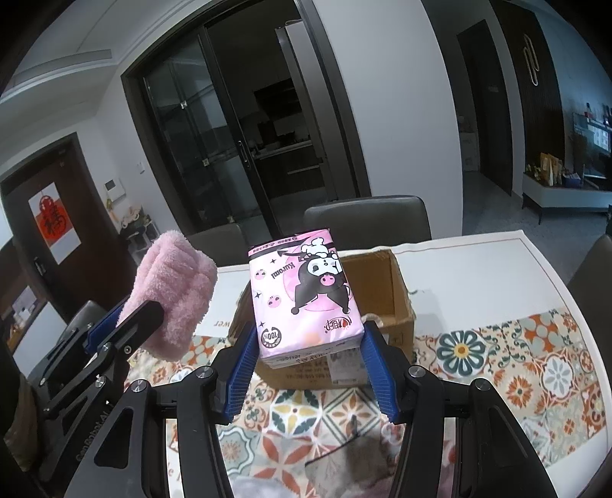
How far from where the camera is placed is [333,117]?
3.977ft

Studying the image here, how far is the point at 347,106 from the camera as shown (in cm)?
104.5

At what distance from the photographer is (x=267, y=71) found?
2.474 meters

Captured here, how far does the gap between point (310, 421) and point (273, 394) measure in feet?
0.279

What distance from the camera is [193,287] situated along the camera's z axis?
0.471 feet

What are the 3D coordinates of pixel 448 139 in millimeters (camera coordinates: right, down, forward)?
(769, -687, 1006)

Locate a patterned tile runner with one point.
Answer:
(535, 364)

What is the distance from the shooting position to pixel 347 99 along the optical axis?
1.018 meters

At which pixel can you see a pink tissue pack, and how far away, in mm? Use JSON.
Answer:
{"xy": [302, 298], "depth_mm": 116}

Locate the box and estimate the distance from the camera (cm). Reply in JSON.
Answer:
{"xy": [386, 291], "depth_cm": 38.3}

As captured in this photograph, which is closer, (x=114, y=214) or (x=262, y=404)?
(x=262, y=404)

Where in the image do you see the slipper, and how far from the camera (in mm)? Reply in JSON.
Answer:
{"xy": [172, 291], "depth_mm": 132}

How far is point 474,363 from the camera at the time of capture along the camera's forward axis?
281mm

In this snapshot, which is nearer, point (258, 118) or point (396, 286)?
point (396, 286)

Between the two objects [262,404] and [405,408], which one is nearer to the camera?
[405,408]

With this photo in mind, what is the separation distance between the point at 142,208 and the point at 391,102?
2139mm

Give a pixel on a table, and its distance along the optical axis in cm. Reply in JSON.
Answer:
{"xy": [497, 276], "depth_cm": 39.4}

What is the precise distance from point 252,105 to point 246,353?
3749 mm

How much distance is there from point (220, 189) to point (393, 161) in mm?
1218

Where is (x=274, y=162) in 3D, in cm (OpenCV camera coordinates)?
(-51.5, -149.0, 323.8)

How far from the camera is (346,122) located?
3.622 feet

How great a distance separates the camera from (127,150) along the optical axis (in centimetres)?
139.6
